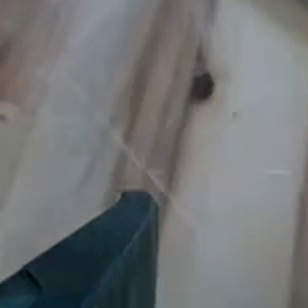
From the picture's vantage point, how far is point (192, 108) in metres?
0.143

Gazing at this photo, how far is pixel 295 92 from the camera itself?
14.5 cm

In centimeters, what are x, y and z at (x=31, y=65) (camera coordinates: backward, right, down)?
(-14.9, -2.8, -2.1)

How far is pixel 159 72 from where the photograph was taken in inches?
5.84

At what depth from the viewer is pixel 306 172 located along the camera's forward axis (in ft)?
0.444

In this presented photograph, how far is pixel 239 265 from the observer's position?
12.6 cm

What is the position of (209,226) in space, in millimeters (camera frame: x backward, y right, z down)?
(-129, 11, 14)

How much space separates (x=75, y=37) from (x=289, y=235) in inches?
2.67

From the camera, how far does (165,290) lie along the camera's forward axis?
0.123m

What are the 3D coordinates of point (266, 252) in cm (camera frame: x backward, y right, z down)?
(-12.7, 2.2, 1.9)

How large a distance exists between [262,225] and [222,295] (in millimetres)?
17

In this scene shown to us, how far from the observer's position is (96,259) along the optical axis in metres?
0.081

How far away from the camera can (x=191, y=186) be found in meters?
0.134

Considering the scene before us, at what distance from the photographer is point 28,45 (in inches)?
6.00

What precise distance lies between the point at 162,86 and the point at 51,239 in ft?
0.139

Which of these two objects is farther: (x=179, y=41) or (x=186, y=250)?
(x=179, y=41)

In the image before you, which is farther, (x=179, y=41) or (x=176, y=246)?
(x=179, y=41)

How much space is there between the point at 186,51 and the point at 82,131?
32 millimetres

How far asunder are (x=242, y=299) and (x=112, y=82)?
5.6 centimetres
